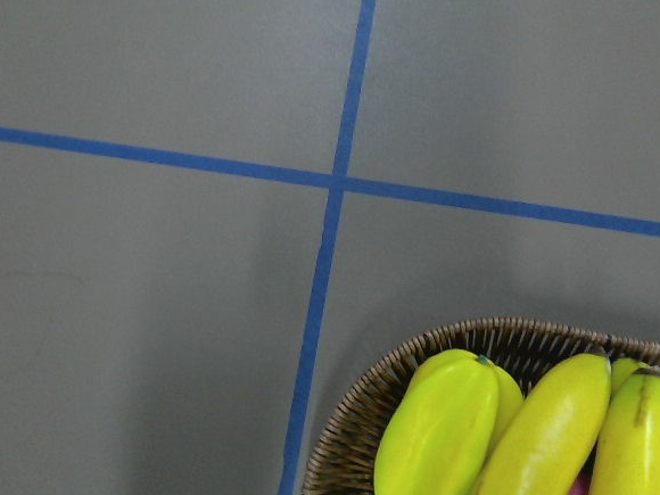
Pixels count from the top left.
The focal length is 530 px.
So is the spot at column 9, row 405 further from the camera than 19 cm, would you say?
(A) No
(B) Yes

B

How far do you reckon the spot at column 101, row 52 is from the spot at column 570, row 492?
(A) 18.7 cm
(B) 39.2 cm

B

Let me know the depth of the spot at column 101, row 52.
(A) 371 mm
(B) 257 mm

A

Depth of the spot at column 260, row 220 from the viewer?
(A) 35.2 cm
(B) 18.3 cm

A

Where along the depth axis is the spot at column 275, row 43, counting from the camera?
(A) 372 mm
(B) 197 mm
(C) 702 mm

A

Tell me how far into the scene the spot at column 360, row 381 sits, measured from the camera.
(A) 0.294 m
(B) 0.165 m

A

